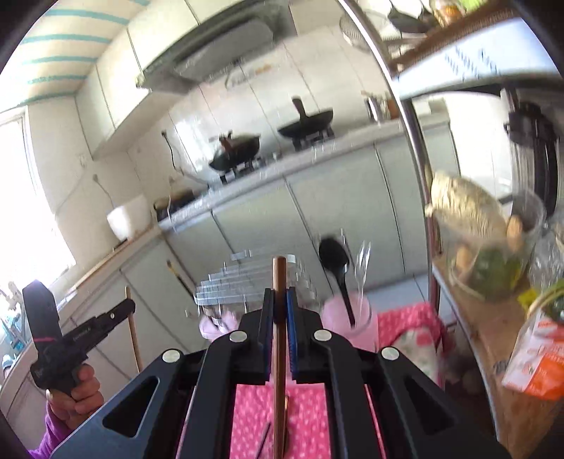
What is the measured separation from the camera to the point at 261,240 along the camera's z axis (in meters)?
1.02

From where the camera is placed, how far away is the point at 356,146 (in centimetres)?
73.3

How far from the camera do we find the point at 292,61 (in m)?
1.02

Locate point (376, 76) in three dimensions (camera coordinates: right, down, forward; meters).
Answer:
(0.597, -1.013, 0.965)

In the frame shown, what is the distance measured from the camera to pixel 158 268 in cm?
101.9

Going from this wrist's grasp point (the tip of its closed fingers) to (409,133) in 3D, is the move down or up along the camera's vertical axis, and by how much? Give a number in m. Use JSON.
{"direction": "up", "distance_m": 0.234}

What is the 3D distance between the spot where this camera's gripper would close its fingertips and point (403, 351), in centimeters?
30.4

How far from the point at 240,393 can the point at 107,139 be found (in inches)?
65.83

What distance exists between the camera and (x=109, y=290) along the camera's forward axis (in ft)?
2.35

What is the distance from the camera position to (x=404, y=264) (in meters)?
0.94

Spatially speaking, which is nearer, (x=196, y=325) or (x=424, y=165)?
(x=424, y=165)

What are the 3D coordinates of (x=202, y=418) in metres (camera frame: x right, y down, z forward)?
(-0.020, 0.046, 0.039)

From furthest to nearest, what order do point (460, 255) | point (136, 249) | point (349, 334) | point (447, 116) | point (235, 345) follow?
point (136, 249) > point (447, 116) > point (460, 255) > point (349, 334) > point (235, 345)

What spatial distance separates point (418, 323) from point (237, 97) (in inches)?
58.98

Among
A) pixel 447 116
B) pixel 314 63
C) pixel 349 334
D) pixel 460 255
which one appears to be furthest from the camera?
pixel 314 63

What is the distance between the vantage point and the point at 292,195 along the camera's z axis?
2.911ft

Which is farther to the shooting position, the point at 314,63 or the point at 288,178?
the point at 314,63

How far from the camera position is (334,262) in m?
0.25

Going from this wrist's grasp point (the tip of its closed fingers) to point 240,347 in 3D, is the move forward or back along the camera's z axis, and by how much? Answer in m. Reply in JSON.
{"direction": "back", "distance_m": 0.057}

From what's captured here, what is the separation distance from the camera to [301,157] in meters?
0.80

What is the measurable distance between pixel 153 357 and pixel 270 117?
1511 mm

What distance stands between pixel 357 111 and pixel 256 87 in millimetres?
655

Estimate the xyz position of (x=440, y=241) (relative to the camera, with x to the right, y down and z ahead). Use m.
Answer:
(0.354, 0.004, 0.386)

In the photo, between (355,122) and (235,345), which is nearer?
(235,345)

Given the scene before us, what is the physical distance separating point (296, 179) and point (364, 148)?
11.90 inches

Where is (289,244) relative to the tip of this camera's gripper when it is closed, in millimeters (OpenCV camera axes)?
(41, -14, 871)

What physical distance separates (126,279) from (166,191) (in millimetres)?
1010
